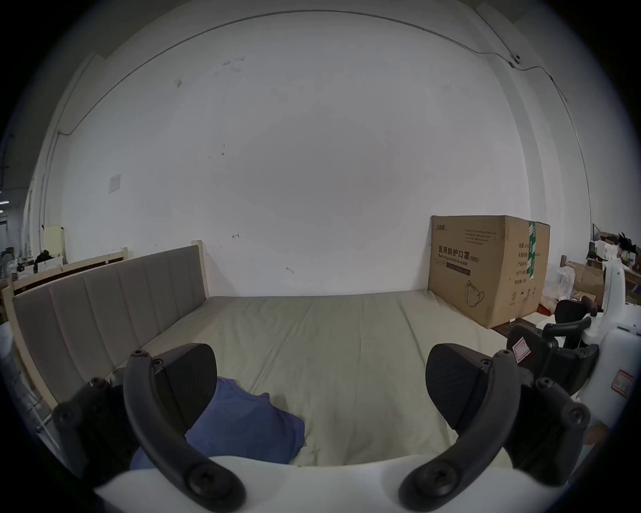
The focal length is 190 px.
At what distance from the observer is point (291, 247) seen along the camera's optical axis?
112.2cm

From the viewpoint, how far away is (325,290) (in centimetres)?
117.0

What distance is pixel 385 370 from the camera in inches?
19.11

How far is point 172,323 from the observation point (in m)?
0.717

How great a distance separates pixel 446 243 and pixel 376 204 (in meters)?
0.486

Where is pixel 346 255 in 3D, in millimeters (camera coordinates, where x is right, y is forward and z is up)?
(154, 1139, 13)

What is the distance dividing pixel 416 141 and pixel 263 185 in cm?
103.8

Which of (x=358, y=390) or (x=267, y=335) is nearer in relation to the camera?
(x=358, y=390)

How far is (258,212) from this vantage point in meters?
1.080

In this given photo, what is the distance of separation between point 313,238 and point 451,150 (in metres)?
1.201

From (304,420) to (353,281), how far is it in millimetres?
900

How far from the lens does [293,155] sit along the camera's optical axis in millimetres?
1028

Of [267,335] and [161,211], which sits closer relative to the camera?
[267,335]

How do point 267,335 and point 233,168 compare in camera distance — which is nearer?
point 267,335

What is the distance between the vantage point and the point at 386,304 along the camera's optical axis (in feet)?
3.173

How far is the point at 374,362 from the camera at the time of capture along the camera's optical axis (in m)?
0.530

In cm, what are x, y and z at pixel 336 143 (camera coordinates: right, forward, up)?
(9.4, 101.8, 69.4)

